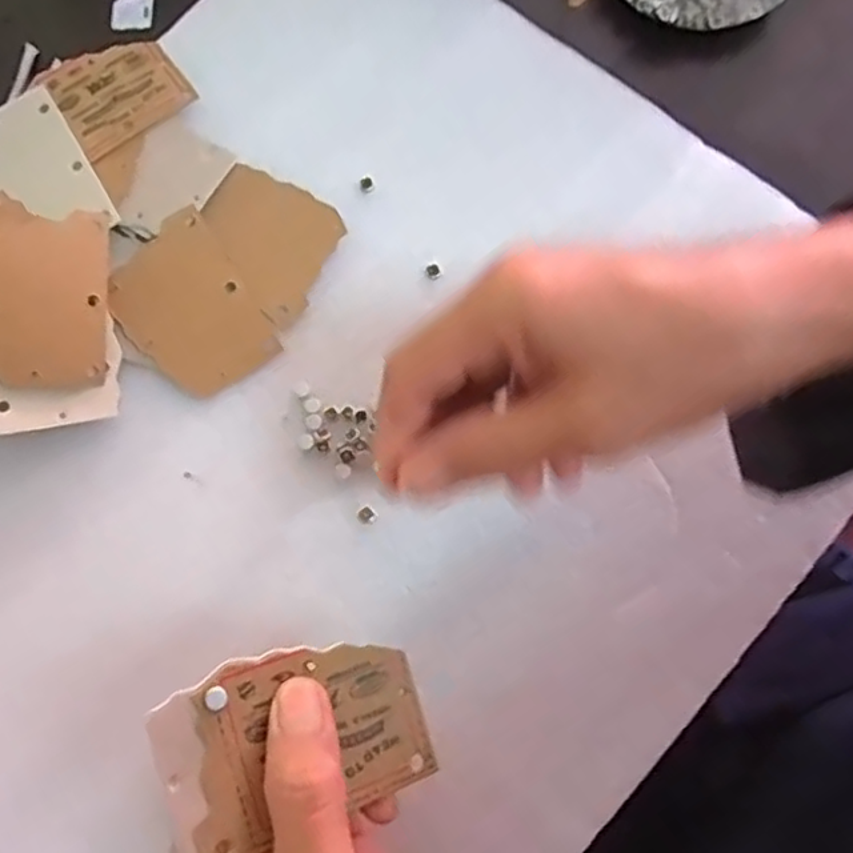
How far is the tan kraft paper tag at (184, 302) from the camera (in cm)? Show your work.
Edges: (142, 246), (234, 383)
Physical size ≈ 7.2 cm
Apparent size = √((234 - 142)² + (383 - 246)²) = 165 px
Focal length ≈ 780 px
Distance from the camera = focal length · physical size / apparent size = 780 · 7.2 / 165 = 34.0 cm
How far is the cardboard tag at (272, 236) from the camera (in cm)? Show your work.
Edges: (202, 206), (317, 276)
Physical size ≈ 6.0 cm
Apparent size = √((317 - 202)² + (276 - 206)²) = 135 px
Distance from the camera = focal length · physical size / apparent size = 780 · 6.0 / 135 = 34.7 cm
